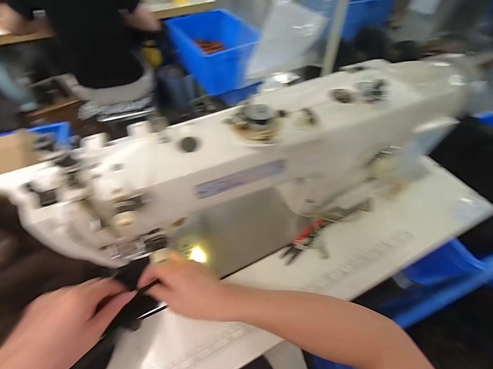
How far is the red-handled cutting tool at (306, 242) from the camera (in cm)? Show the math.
Opposite edges: (326, 222), (285, 263)
Physical size across the view ~ 10.4 cm
Size in pixels = sqrt((326 - 285)**2 + (263 - 222)**2) = 58 px
Focal length ~ 210 px
Distance from the camera = focal length * physical size / size in pixels = 210 * 10.4 / 58 = 37.7 cm
